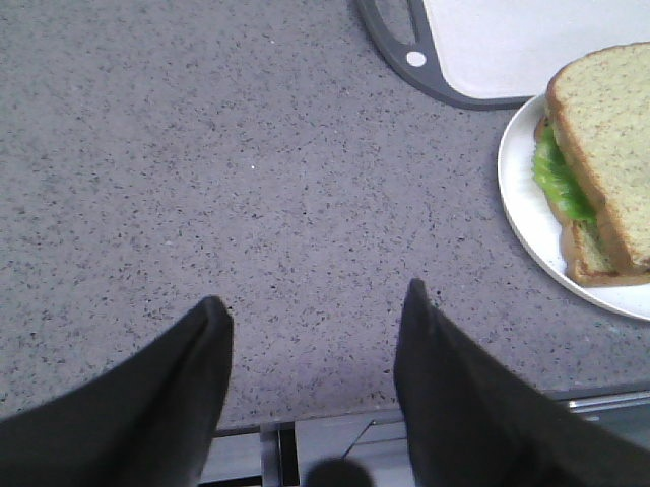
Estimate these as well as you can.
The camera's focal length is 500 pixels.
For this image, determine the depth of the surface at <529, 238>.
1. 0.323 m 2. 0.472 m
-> 1
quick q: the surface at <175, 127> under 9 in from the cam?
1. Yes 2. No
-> 2
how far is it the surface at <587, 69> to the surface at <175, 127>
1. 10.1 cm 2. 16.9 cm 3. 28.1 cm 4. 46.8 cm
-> 3
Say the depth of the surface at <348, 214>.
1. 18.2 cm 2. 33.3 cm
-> 2
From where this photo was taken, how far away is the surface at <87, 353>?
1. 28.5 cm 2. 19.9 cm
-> 1
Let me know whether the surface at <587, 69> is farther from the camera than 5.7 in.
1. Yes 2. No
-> 1
